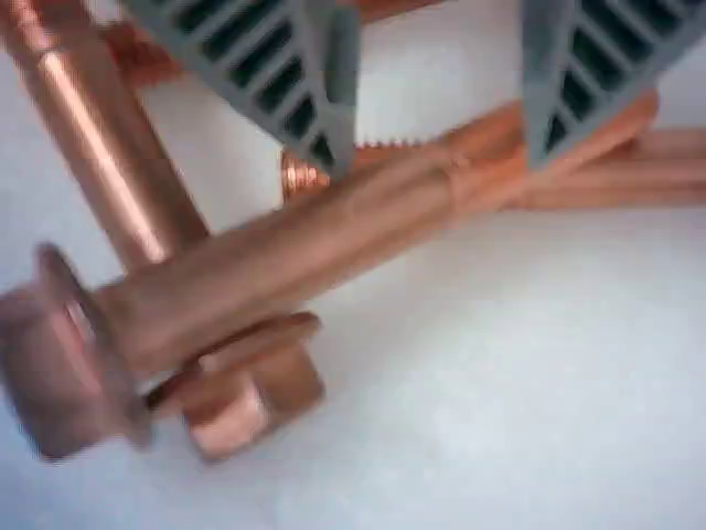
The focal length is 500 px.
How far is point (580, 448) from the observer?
0.158 meters

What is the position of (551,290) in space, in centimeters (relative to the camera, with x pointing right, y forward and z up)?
(5.7, 13.6, -0.9)

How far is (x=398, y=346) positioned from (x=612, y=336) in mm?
60

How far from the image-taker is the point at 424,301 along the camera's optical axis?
139 millimetres

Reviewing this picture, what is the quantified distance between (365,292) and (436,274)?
20 millimetres

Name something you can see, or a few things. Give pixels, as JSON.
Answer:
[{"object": "top bolt", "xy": [331, 255]}]

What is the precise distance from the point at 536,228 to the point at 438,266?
0.087 ft

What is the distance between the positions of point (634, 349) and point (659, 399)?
0.81 inches

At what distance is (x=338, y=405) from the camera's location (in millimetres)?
155

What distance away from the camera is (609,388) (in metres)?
0.148

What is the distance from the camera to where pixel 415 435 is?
158 mm

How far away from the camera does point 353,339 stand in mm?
145

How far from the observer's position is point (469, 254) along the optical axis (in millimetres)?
133

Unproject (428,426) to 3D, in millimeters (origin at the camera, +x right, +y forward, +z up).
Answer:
(27, 157, -52)

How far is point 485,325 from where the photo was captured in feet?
0.464
